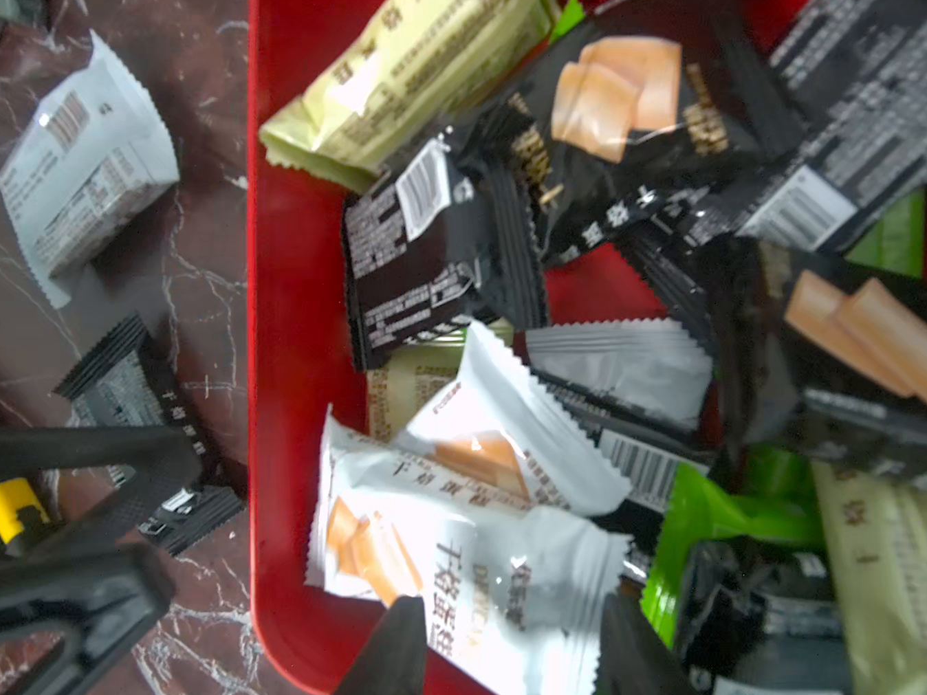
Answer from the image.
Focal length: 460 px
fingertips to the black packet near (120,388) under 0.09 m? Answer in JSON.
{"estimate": false}
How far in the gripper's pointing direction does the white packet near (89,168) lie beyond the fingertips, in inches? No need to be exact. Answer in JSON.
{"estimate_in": 5}
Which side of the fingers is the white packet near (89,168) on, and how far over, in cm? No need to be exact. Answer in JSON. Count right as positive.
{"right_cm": -16}
